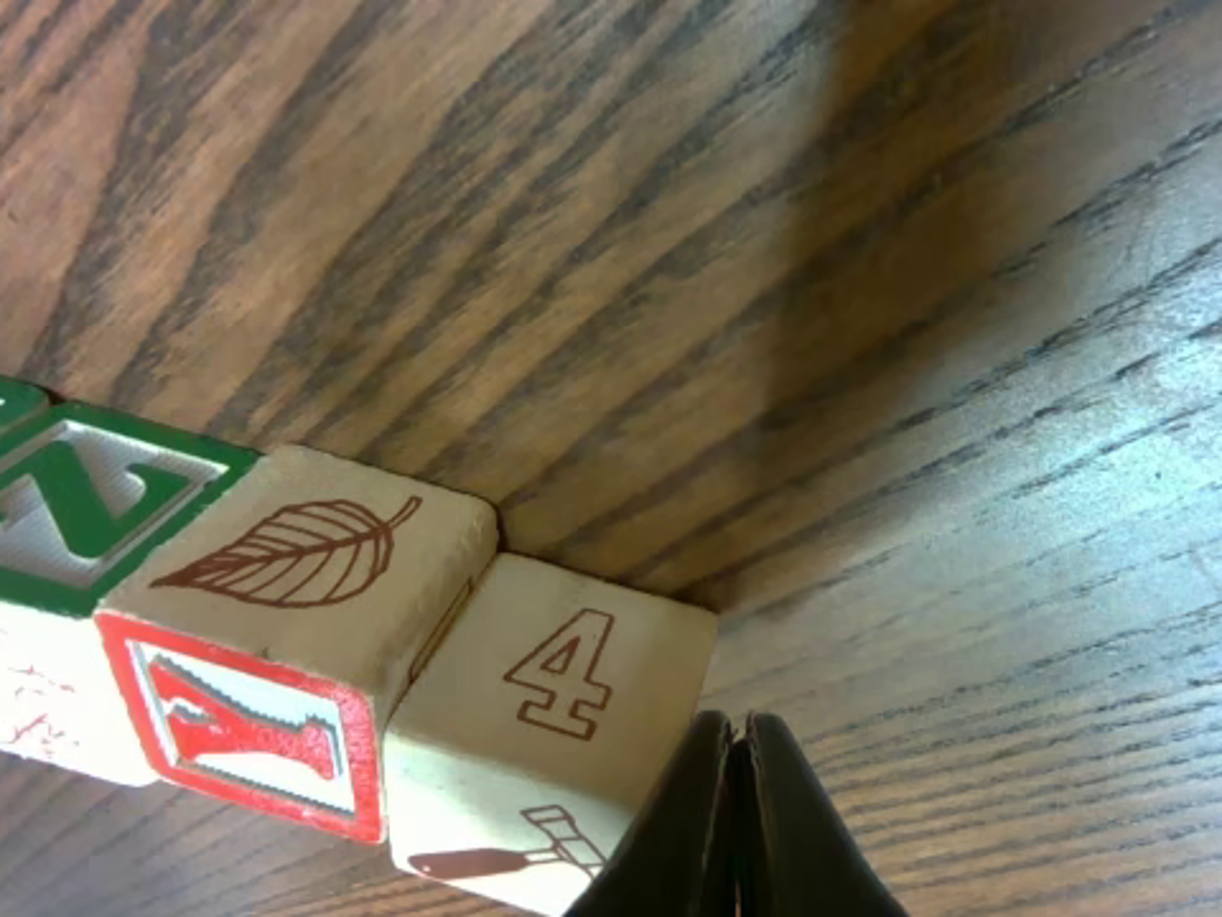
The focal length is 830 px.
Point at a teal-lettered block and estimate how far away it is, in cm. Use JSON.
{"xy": [54, 508], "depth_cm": 9.4}
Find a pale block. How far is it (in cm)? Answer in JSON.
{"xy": [273, 622], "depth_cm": 8.4}
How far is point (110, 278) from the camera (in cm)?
9.6
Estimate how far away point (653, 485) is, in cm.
9.9
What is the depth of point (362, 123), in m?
0.080
